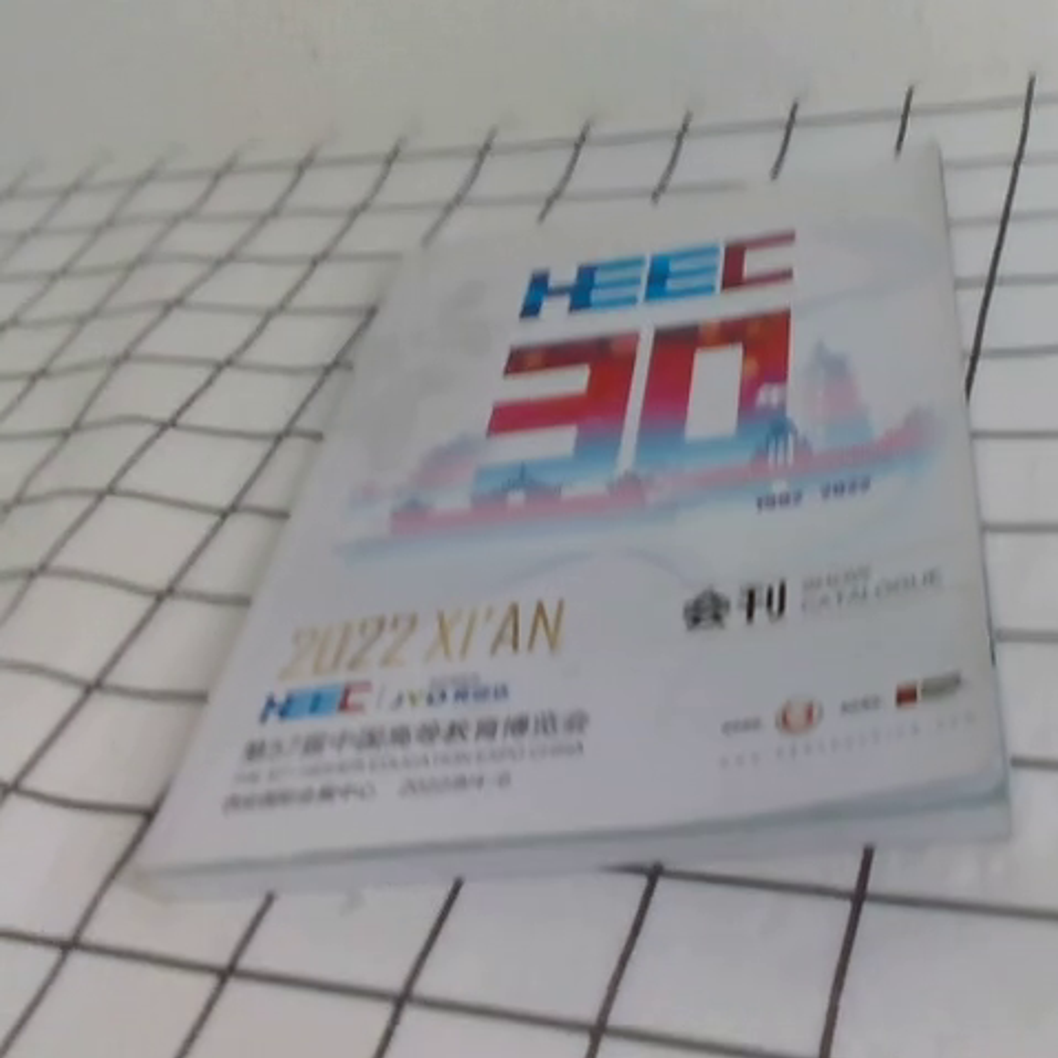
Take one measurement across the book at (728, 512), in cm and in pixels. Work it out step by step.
Actual size ≈ 22.3 cm
Edge pixels: (274, 551), (974, 491)
Size in the image = √((974 − 274)² + (551 − 491)²) = 703 px
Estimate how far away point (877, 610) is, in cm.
34.3
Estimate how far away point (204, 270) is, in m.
0.632
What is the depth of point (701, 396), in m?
0.433
